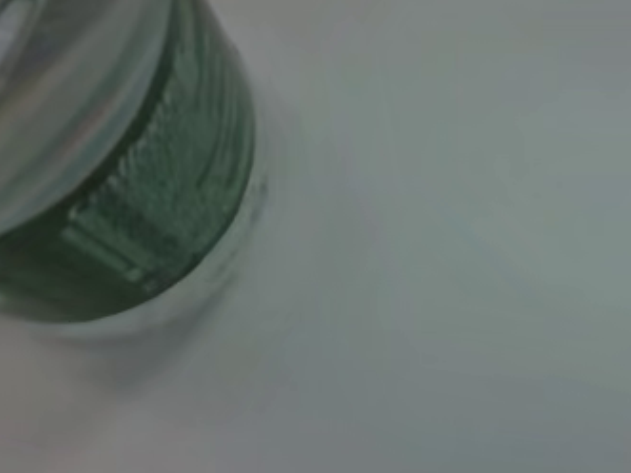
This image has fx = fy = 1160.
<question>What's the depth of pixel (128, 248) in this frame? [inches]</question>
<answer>6.2 inches.</answer>
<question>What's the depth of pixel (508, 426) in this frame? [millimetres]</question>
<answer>198 millimetres.</answer>
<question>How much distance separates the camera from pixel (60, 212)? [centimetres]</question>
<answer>13.6 centimetres.</answer>
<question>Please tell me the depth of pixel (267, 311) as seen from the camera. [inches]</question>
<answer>8.2 inches.</answer>
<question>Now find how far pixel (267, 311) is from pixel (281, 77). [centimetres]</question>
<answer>4.4 centimetres.</answer>
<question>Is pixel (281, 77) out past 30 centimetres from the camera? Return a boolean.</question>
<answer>False</answer>
